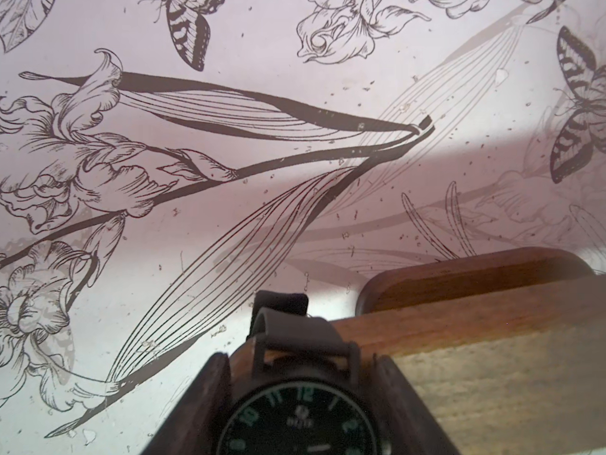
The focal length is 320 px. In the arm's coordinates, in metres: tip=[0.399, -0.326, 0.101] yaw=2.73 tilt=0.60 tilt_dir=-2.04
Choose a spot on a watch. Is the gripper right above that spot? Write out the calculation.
Watch: at (297, 432)
Where the gripper would land: (303, 373)
Gap right in the picture ~ -0.002 m
Gap up in the picture ~ -0.003 m
Picture right, in the arm's axes = (cos(yaw), sin(yaw)) = (cos(2.73), sin(2.73)) = (-0.916, 0.400)
Picture up, in the arm's axes = (-sin(yaw), cos(yaw)) = (-0.400, -0.916)
Move = gap right * picture right + gap up * picture up = -0.002 * (-0.916, 0.400) + (-0.003) * (-0.400, -0.916) = (0.003, 0.002) m
Goal = tip + move = (0.399, -0.326) + (0.003, 0.002) = (0.402, -0.324) m
Length of the move = sqrt(0.003**2 + 0.002**2) = 0.004 m
Lined up (within 0.02 m)? 0.004 < 0.02, so yes
